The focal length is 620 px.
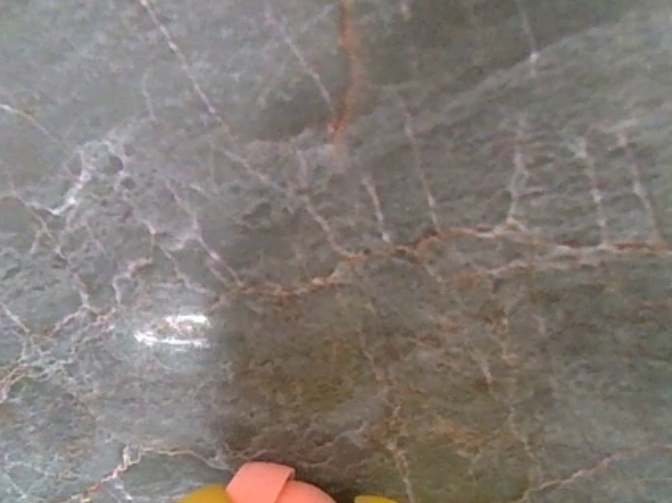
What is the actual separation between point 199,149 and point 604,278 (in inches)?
1.86

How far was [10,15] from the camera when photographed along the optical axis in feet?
0.222

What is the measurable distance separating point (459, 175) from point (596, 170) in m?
0.013

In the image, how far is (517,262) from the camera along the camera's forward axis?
70 mm

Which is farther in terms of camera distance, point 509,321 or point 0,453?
point 0,453

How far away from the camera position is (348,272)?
0.244 feet

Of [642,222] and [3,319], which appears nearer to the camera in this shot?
[642,222]

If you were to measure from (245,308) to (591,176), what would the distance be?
4.3 centimetres

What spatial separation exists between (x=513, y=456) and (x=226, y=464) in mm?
42

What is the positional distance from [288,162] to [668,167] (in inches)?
1.52

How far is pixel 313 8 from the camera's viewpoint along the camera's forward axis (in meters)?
0.063

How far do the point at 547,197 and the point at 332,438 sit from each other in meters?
0.044

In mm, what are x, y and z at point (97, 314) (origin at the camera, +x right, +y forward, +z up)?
(-33, 83, -9)

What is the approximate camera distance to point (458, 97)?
6.4cm

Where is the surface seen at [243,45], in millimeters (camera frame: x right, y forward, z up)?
(-10, 65, 21)

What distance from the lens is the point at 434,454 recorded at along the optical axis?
8.4 centimetres

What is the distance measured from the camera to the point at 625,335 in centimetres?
7.2

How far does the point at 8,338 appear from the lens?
3.47 inches

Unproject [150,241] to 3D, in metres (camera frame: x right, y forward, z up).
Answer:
(-0.023, 0.077, 0.001)

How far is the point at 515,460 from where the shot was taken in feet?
0.270
